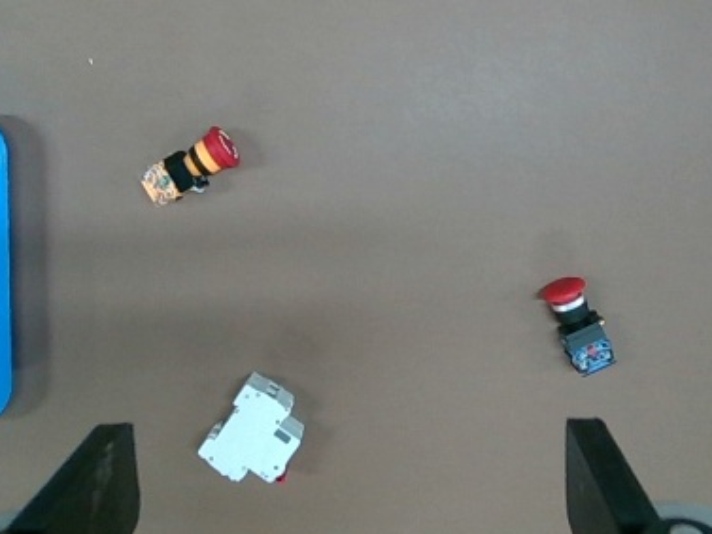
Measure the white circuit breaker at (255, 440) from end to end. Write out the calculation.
Actual size: about 8.3 cm
Edge pixels: (231, 477), (288, 391)
Size in the image = sqrt((288 - 231)^2 + (477 - 391)^2) = 103 px
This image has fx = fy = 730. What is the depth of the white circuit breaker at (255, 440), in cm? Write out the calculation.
Depth = focal length * actual size / size in the image = 730 * 8.3 / 103 = 58.8 cm
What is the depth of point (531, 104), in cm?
63.6
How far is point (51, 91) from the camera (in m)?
0.628
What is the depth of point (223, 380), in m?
0.641
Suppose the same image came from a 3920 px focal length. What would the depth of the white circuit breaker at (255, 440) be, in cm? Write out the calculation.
Depth = focal length * actual size / size in the image = 3920 * 8.3 / 103 = 315.9 cm
